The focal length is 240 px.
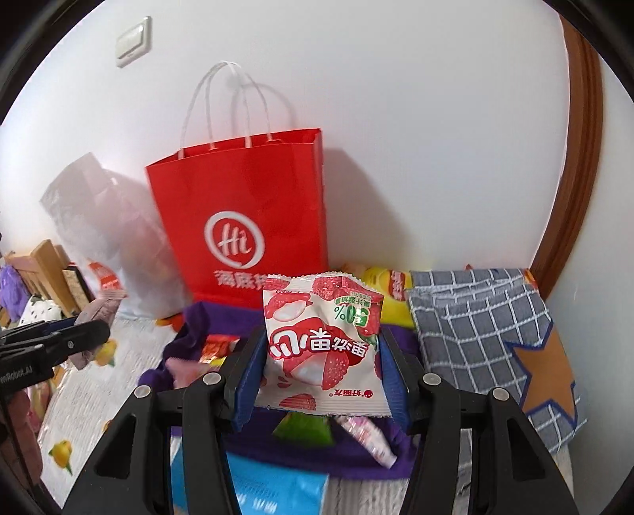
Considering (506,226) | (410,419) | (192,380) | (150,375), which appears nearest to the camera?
(410,419)

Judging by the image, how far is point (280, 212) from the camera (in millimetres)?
258

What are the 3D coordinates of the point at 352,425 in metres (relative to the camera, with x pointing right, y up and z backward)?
(0.033, -0.166, -0.220)

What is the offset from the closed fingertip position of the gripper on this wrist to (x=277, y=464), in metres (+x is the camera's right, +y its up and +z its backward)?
(-0.042, -0.148, -0.045)

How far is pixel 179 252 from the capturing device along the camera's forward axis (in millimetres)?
318

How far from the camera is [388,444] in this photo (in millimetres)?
192

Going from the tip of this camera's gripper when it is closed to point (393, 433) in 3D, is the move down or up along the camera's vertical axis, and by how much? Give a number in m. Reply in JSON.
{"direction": "down", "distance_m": 0.134}

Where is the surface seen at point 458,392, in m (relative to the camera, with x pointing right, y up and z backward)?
(0.045, -0.040, -0.063)

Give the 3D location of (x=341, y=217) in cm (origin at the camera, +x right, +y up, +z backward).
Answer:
(3.2, 8.3, -38.5)

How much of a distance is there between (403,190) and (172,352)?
420 mm

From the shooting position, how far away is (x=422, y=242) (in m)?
0.396

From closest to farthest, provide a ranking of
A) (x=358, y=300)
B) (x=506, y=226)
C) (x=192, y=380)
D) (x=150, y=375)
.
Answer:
(x=358, y=300) → (x=192, y=380) → (x=150, y=375) → (x=506, y=226)

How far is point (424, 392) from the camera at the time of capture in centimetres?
6.8

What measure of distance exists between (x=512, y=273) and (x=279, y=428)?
0.424 metres

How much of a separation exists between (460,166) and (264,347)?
37.3cm

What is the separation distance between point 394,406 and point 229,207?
0.260 metres

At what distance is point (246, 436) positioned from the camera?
0.744 feet

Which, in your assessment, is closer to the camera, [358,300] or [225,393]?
[225,393]

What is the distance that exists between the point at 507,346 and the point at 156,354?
55.0 centimetres

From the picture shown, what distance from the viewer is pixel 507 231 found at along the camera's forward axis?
1.181ft

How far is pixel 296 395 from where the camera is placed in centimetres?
8.9

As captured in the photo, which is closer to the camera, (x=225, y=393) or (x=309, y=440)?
(x=225, y=393)

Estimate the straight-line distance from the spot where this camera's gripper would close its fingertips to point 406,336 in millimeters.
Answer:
223

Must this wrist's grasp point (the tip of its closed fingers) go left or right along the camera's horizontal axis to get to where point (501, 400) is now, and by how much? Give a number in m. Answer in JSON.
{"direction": "right", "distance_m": 0.058}

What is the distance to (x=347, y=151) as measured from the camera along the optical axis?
1.050 feet

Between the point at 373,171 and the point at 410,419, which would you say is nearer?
the point at 410,419

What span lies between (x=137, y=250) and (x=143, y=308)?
110 mm
